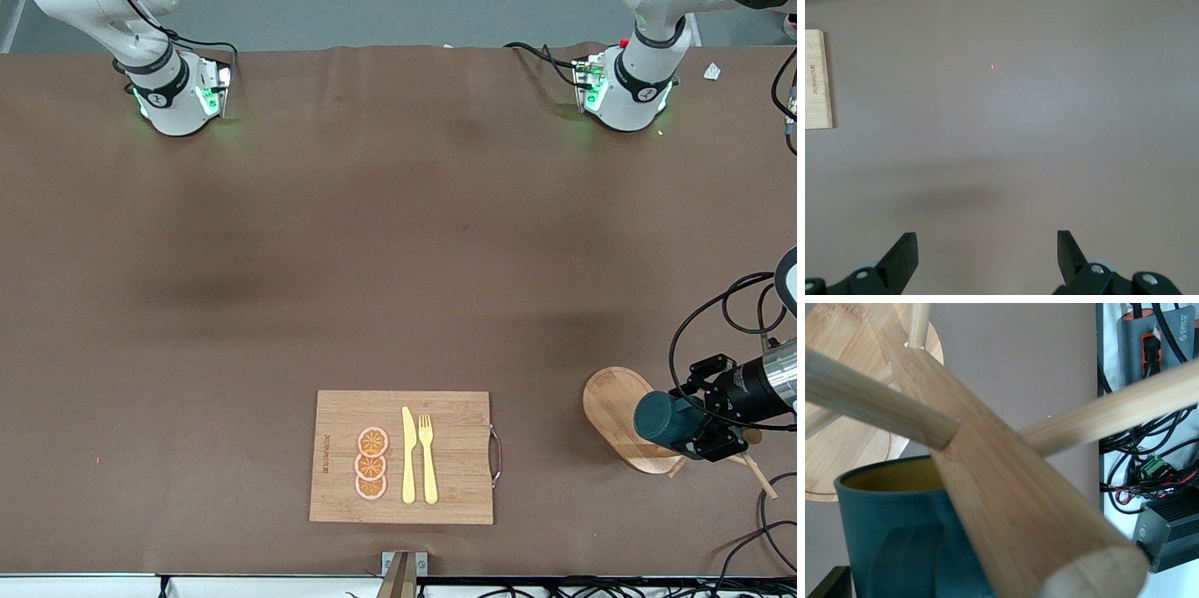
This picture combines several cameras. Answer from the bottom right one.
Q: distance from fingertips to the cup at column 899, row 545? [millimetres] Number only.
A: 77
